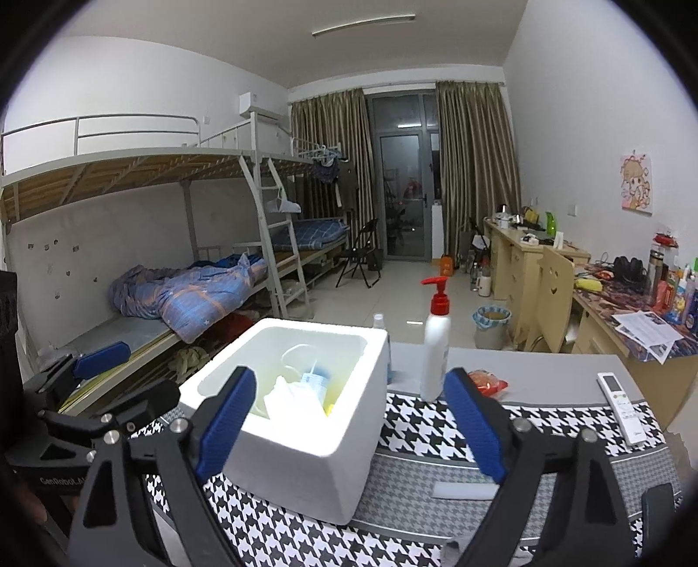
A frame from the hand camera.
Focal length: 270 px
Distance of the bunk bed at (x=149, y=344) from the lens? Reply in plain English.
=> Roughly 116.6 centimetres.
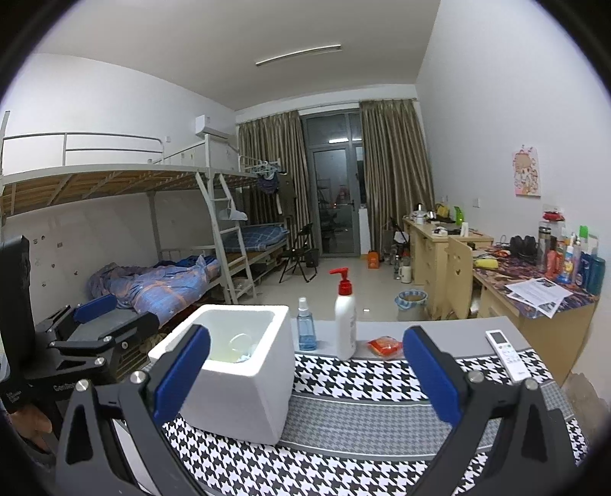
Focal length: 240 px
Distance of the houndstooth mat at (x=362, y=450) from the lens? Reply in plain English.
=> Roughly 24.6 centimetres.
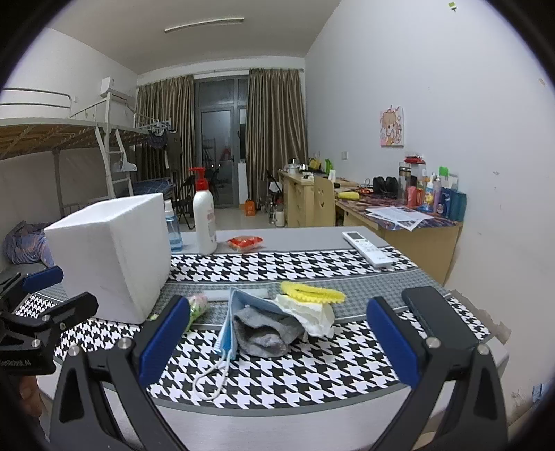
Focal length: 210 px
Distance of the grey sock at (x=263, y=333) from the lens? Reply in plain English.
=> Roughly 22.8 centimetres.
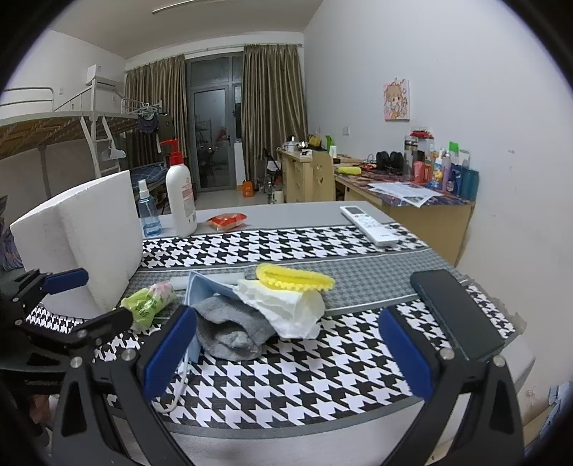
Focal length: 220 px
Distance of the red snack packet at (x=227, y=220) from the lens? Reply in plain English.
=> Roughly 42.7 centimetres.
